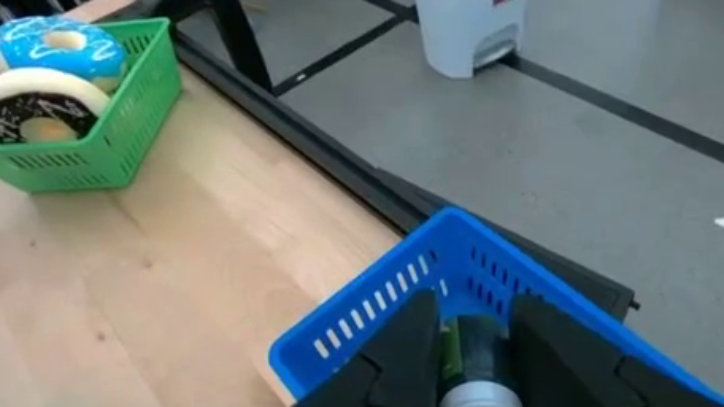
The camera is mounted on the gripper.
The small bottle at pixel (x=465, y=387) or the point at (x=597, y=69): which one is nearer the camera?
The small bottle at pixel (x=465, y=387).
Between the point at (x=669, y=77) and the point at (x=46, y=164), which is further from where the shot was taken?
The point at (x=669, y=77).
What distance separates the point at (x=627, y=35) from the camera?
About 1.74 metres.
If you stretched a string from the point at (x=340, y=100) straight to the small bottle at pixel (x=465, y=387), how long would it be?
About 1.77 metres.
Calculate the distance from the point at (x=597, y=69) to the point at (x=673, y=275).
About 0.81 metres.
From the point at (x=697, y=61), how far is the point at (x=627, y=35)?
About 0.26 metres.
